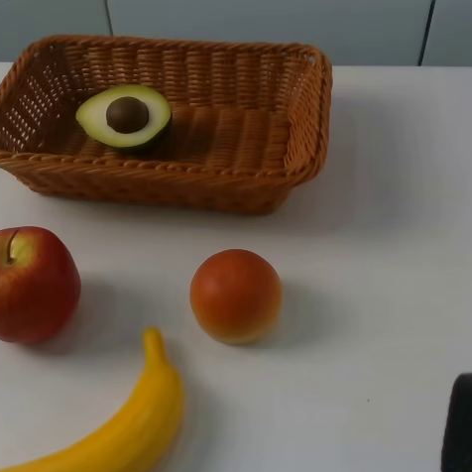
Width-wise, the round orange fruit comes in at 2.5 inches.
Along the camera's viewing axis, the glossy red apple is 15.5 inches out.
